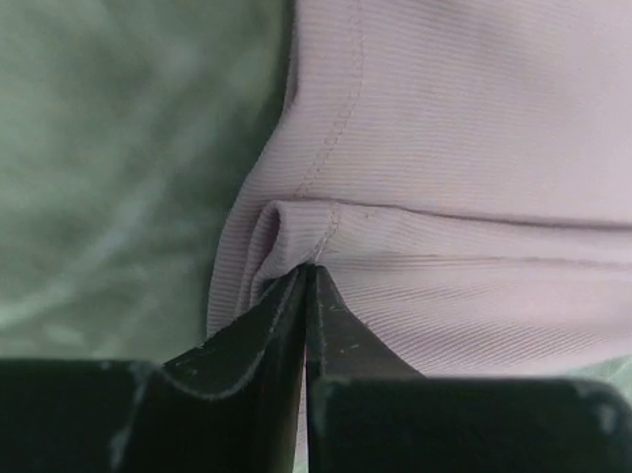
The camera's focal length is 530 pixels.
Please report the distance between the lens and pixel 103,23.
98 mm
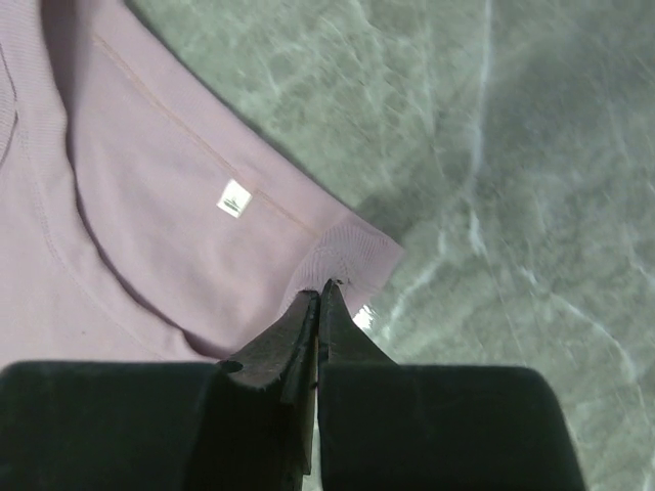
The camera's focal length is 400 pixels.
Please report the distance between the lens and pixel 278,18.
174 mm
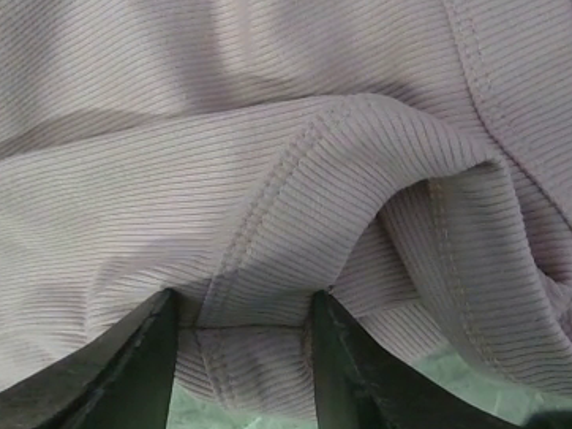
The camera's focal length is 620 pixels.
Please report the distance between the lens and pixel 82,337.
176 mm
